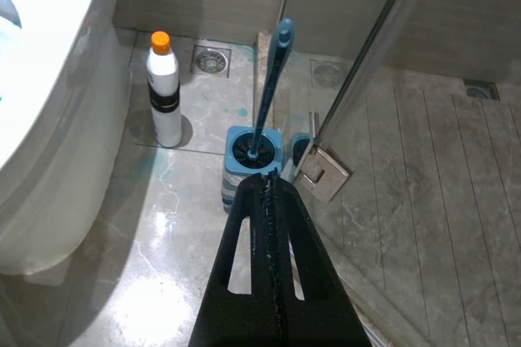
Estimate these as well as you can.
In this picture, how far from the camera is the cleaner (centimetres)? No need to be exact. 68 centimeters
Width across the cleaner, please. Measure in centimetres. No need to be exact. 6 centimeters
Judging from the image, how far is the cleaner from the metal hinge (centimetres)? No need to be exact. 35 centimeters
